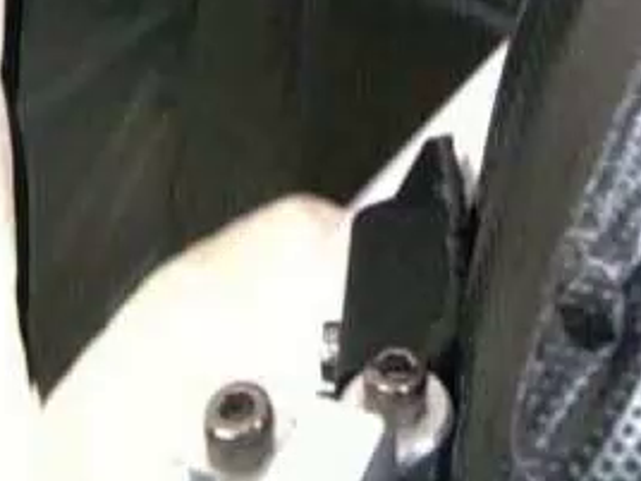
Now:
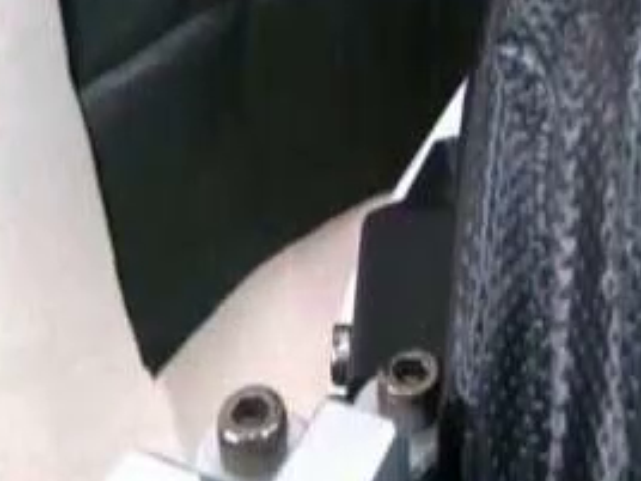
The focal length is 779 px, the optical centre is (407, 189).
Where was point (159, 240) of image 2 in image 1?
[75, 247]
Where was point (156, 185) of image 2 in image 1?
[82, 189]
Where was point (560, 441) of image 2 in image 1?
moved
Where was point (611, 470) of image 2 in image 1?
moved
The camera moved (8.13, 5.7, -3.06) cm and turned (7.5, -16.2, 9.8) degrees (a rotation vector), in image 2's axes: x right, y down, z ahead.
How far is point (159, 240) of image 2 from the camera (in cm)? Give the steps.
Same point in image 1: (75, 247)
Lens distortion: small, but non-square pixels can throw off triangulation
Depth by eye: about 36.1 cm
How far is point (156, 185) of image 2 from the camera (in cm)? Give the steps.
Same point in image 1: (82, 189)
Lens distortion: small
Without the rotation = (82, 189) rotated by (-7.5, 16.2, -9.8) degrees = (329, 322)
Disparity in x = 329 - 156 = 173 px
Pixels from centre = 329 - 407 = -78 px
Depth = (focal length * move right - pixels from centre * move ahead) / disparity = (779 * 8.13 - (-78) * (-3.06)) / 173 = (6333.27 - 238.68) / 173 = 6094.59 / 173 = 35.2 cm
